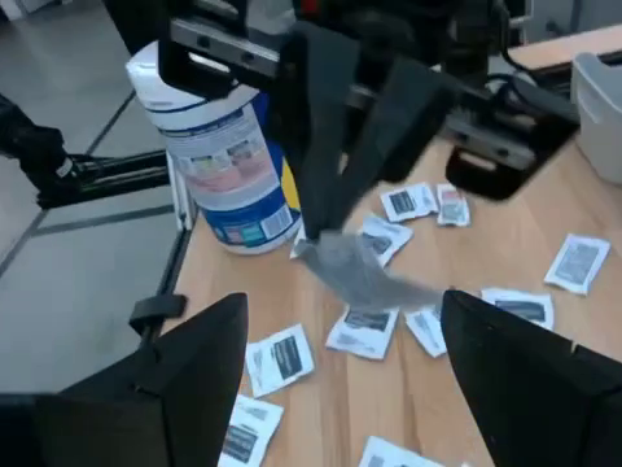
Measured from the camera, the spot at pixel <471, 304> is 9.5 centimeters away.
